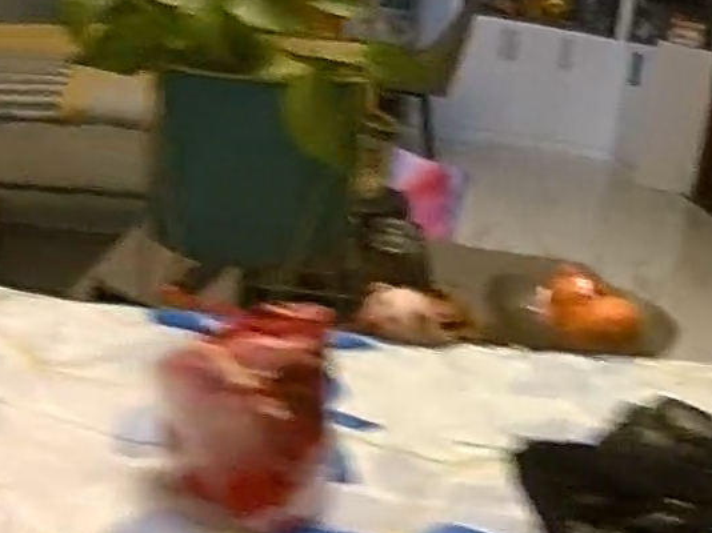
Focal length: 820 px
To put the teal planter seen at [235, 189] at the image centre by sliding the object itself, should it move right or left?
right
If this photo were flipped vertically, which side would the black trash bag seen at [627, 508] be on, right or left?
right
